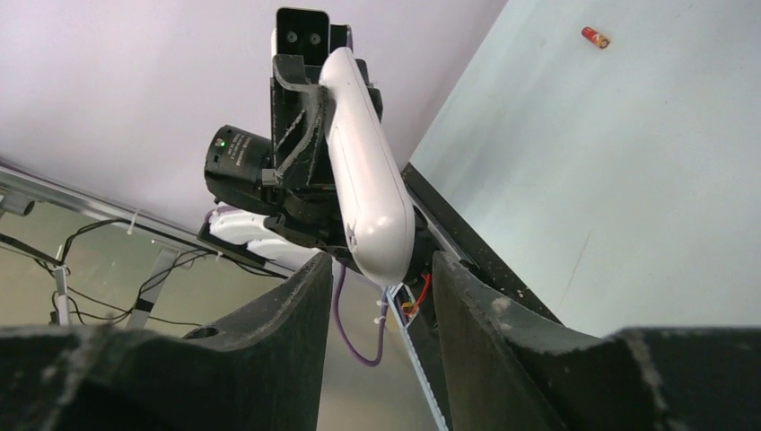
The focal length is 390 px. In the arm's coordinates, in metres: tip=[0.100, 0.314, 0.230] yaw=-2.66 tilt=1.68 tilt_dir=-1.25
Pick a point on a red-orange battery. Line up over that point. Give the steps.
Red-orange battery: at (595, 38)
Where the gripper would land: (382, 261)
Offset right in the image ≈ 0.119 m
Offset up in the image ≈ 0.328 m
Image right, in the arm's axes = (cos(yaw), sin(yaw)) = (cos(-2.66), sin(-2.66)) = (-0.886, -0.463)
Image up, in the arm's axes = (-sin(yaw), cos(yaw)) = (0.463, -0.886)
Move = offset right * image right + offset up * image up = 0.119 * (-0.886, -0.463) + 0.328 * (0.463, -0.886) = (0.046, -0.346) m
Goal = tip + move = (0.100, 0.314) + (0.046, -0.346) = (0.146, -0.032) m
Distance to move = sqrt(0.046^2 + (-0.346)^2) = 0.349 m
Lined up before moving (within 0.02 m)? 0.349 >= 0.02, so no
